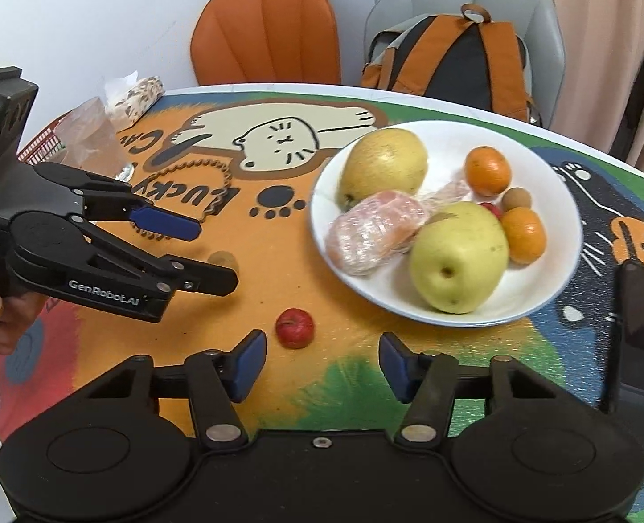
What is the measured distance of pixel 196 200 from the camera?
0.338 meters

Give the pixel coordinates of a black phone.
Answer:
(642, 342)

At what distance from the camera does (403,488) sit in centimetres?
4.4

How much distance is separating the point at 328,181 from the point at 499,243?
0.143 meters

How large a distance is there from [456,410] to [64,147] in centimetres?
48.8

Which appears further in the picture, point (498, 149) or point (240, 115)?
point (240, 115)

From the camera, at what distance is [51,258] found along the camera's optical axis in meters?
0.105

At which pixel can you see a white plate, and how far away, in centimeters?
(549, 275), 18.0 centimeters

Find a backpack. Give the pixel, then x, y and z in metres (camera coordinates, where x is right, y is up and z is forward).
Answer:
(460, 62), at (0.264, 0.379, 0.511)

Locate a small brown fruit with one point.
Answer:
(222,259)

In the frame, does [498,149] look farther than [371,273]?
Yes

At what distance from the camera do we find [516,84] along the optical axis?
0.463 metres

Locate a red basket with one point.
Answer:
(41, 146)

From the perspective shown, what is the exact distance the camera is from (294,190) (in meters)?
0.316

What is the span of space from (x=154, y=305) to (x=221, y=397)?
0.321 ft

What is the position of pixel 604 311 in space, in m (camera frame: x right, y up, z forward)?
(0.216, -0.039, 0.184)

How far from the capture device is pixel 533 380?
7.1 centimetres

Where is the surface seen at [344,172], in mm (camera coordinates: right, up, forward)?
(17, 67, 244)

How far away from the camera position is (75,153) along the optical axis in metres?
0.313

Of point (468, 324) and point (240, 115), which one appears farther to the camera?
point (240, 115)

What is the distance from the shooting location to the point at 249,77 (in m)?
0.976

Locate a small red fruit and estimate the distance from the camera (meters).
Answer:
(295, 328), 0.208 meters

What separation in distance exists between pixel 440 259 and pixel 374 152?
10.1 cm
